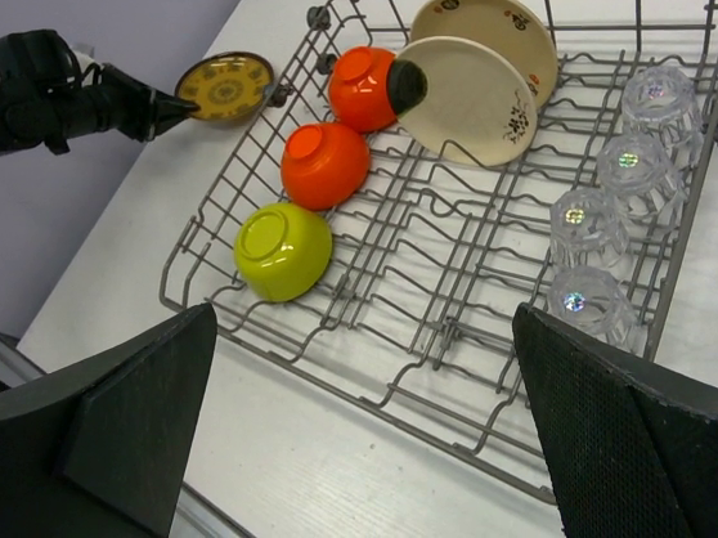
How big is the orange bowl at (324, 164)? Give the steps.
Real size ≈ 9.9 cm
Edges: (280, 169), (368, 163)
Size in the image = √((368 - 280)² + (169 - 163)²) = 88 px
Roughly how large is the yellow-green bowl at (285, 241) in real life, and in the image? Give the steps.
Real size ≈ 10.1 cm
Edges: (260, 295), (303, 208)
Size in the image = √((303 - 260)² + (295 - 208)²) = 97 px
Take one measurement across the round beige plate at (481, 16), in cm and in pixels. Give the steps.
Real size ≈ 13.6 cm
Edges: (429, 2), (558, 69)
Size in the image = √((558 - 429)² + (69 - 2)²) = 145 px
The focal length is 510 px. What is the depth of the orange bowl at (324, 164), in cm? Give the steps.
Depth = focal length × real size / size in the image = 510 × 9.9 / 88 = 57.4 cm
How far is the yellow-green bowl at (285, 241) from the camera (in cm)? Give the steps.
Depth = focal length × real size / size in the image = 510 × 10.1 / 97 = 53.1 cm
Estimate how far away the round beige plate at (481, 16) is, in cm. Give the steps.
Depth = focal length × real size / size in the image = 510 × 13.6 / 145 = 47.8 cm
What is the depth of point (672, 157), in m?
0.406
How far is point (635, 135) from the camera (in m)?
0.381
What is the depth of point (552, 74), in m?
0.467
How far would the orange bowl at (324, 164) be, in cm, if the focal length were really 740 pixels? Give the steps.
Depth = focal length × real size / size in the image = 740 × 9.9 / 88 = 83.2 cm
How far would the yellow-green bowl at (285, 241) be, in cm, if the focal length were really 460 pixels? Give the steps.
Depth = focal length × real size / size in the image = 460 × 10.1 / 97 = 47.9 cm
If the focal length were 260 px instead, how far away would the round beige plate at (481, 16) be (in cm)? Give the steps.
Depth = focal length × real size / size in the image = 260 × 13.6 / 145 = 24.4 cm
